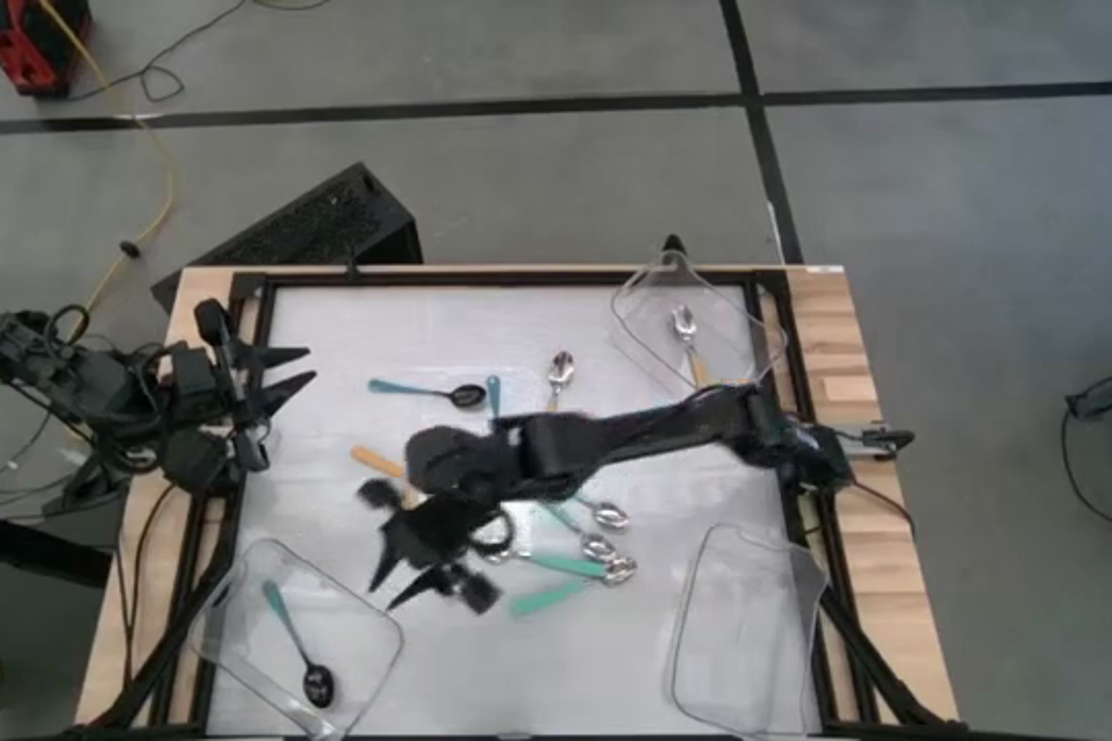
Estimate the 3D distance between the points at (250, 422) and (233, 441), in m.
0.027
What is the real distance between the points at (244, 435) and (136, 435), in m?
0.109
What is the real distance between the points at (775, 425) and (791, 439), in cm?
2.2
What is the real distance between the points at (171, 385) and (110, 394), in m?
0.079
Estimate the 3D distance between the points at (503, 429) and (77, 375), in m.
0.387
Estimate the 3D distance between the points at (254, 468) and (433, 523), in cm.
18.8
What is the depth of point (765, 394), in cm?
71.4
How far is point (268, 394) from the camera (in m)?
0.676
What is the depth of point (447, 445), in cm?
58.5
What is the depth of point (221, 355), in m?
0.680
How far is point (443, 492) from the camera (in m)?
0.650
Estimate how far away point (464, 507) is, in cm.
64.4
